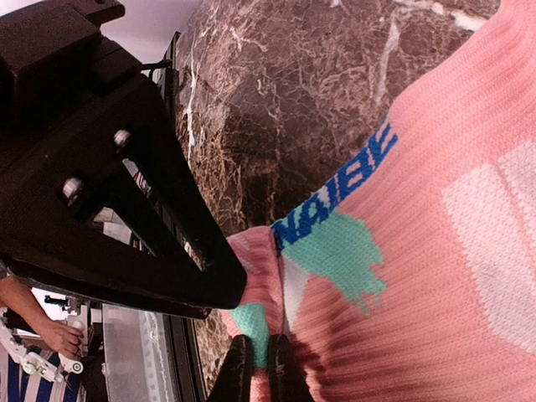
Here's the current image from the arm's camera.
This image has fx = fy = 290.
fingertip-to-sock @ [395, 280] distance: 5.6 centimetres.
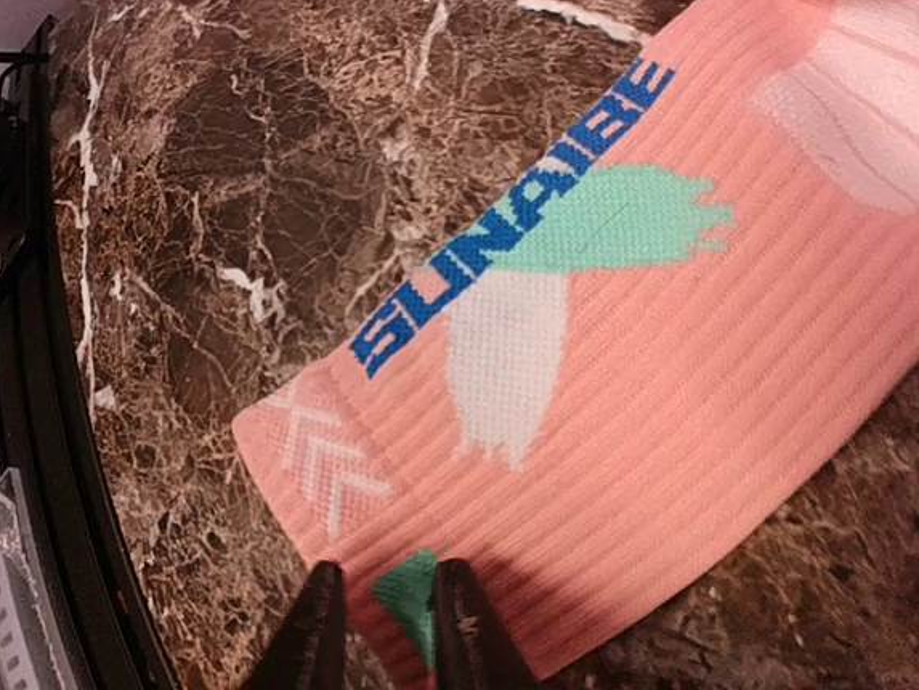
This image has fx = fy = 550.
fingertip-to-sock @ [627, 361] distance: 5.9 centimetres.
